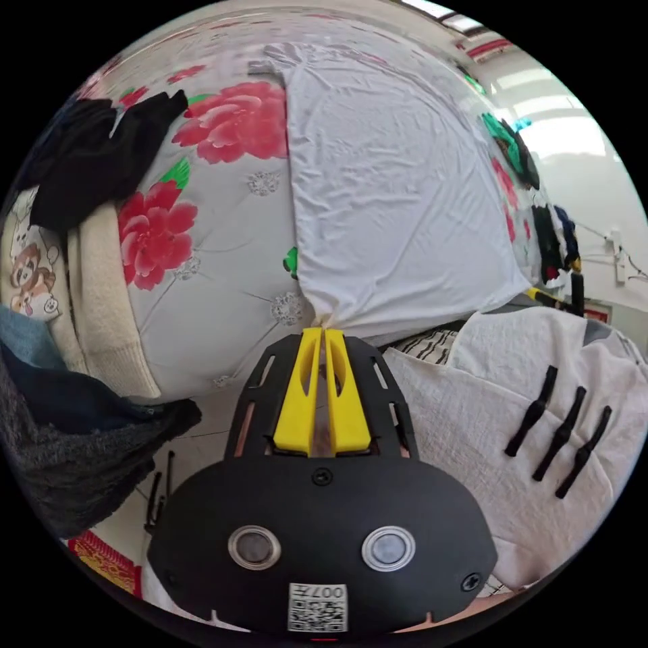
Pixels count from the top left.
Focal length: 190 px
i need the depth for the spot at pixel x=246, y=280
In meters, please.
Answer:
0.145 m
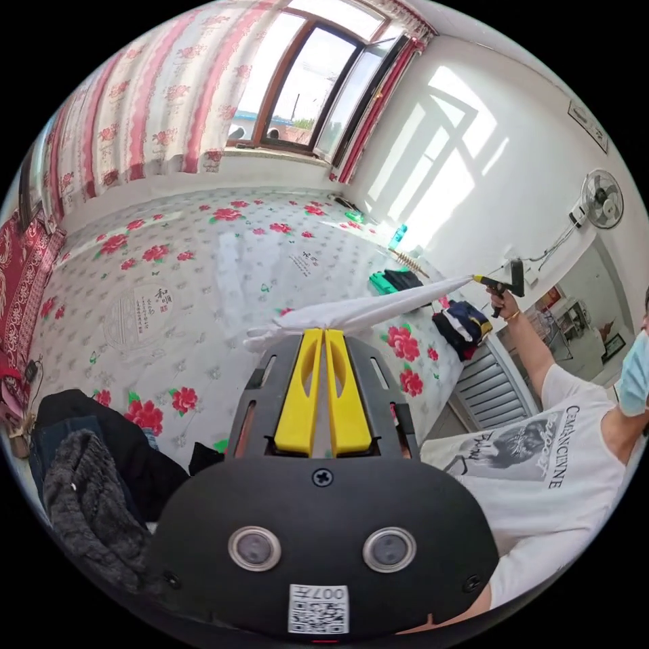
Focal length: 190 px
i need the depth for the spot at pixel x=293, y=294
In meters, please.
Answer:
0.686 m
